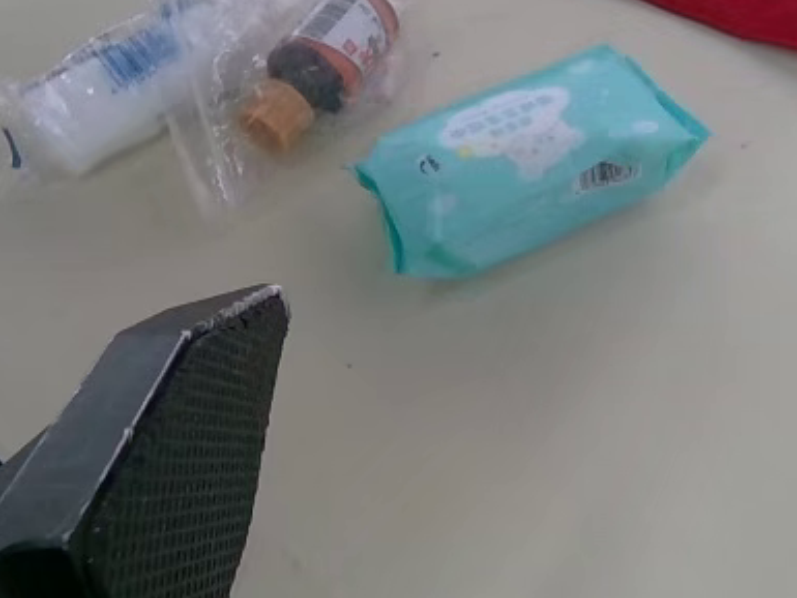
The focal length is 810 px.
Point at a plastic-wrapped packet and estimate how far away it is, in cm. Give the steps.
Pixel: (307, 56)
Opposite edges: (170, 116), (398, 55)
Size in the image = sqrt((398 - 170)**2 + (116 - 55)**2) = 236 px
True size ~ 7.6 cm
Depth = focal length * true size / size in the image = 810 * 7.6 / 236 = 26.1 cm
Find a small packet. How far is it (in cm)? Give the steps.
Pixel: (491, 176)
Opposite edges: (503, 85), (566, 233)
Size in the image = sqrt((566 - 503)**2 + (233 - 85)**2) = 161 px
True size ~ 4.6 cm
Depth = focal length * true size / size in the image = 810 * 4.6 / 161 = 23.1 cm
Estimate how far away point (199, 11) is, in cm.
25.8
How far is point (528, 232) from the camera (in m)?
0.229
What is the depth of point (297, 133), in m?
0.249
